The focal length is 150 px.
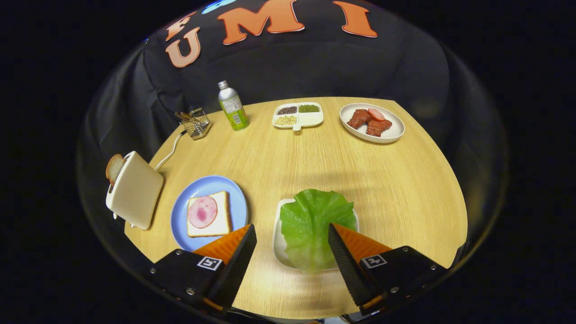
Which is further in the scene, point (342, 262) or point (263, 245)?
point (263, 245)

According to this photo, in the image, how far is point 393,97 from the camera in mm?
512

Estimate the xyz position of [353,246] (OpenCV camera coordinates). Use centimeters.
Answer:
(4.7, 7.0, 9.1)

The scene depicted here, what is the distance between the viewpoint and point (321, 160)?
32.7cm

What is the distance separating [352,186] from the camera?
0.889ft

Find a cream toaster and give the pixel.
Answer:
(134, 189)

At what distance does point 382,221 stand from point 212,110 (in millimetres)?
1035

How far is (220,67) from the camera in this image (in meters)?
0.498

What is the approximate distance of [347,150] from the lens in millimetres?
336

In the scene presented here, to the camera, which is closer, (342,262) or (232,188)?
(342,262)

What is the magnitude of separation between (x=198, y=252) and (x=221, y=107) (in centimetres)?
91.1

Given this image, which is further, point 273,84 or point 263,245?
point 273,84

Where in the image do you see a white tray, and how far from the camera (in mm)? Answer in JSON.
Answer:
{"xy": [278, 238], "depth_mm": 221}

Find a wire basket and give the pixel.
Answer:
(196, 123)

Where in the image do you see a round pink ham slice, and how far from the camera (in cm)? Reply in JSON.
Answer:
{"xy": [202, 211], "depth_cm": 24.6}

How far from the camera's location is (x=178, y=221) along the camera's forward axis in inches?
9.32

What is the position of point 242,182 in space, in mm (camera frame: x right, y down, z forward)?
(-114, 37, 324)

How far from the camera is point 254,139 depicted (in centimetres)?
41.9

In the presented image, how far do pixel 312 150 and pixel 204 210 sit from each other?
0.289 meters

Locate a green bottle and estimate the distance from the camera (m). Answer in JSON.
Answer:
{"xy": [232, 107], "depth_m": 0.387}

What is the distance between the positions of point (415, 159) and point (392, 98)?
0.470 metres

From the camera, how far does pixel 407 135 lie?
0.342 meters

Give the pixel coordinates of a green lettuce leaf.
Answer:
(313, 224)
